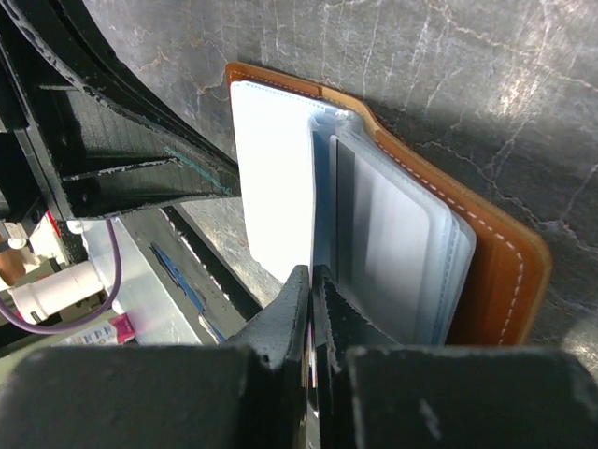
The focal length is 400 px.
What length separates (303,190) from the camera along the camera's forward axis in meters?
0.162

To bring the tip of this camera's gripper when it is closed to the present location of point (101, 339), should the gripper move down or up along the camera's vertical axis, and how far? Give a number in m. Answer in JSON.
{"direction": "down", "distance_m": 0.192}

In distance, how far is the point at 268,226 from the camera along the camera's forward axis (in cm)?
19.3

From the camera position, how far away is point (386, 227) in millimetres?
125

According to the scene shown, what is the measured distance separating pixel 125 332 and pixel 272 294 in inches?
24.80

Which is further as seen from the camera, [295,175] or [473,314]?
[295,175]

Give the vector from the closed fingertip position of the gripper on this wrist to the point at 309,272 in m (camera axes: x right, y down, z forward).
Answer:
(-0.001, -0.002, -0.015)

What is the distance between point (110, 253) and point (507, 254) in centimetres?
67.1

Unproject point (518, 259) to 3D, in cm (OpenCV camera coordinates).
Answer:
(5.4, 0.9, 9.7)

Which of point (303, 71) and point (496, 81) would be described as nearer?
point (496, 81)

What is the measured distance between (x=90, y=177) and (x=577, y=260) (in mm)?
192

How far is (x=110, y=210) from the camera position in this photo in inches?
7.61

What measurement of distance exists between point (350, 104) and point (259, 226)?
87 mm

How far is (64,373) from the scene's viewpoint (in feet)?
0.110

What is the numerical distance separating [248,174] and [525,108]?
0.415 feet

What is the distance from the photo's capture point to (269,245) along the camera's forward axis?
200 mm

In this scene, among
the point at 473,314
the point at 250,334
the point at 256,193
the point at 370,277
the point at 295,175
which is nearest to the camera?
the point at 250,334

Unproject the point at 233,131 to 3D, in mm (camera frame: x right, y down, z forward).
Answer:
(-33, -47, 206)

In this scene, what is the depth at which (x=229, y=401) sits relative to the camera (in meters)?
0.032

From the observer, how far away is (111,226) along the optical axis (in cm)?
52.8

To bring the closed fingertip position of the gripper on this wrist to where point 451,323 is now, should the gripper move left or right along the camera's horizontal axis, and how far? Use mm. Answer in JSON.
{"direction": "right", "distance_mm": 41}

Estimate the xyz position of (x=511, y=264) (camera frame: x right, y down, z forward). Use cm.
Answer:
(5.3, 1.0, 9.8)

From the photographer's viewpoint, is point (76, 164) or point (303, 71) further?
point (76, 164)

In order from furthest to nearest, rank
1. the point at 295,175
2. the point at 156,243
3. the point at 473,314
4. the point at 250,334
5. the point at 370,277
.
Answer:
the point at 156,243 > the point at 295,175 > the point at 370,277 > the point at 473,314 > the point at 250,334

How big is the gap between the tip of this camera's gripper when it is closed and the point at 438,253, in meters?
0.053

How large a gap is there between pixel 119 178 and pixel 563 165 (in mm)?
178

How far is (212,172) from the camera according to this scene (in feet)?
0.643
